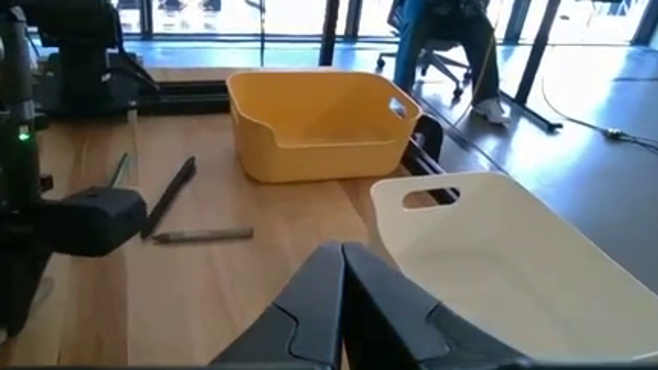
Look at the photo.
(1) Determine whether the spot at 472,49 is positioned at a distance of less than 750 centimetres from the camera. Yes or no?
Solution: yes
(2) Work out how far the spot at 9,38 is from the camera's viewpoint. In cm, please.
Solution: 22.7 centimetres.
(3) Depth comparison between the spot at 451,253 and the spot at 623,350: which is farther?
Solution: The spot at 451,253 is the farther one.
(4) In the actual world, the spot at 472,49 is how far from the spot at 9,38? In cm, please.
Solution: Looks like 306.4 centimetres.
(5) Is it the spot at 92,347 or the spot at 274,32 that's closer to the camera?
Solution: The spot at 92,347 is nearer.
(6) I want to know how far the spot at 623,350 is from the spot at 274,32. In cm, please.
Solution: Straight line: 357.0 centimetres.
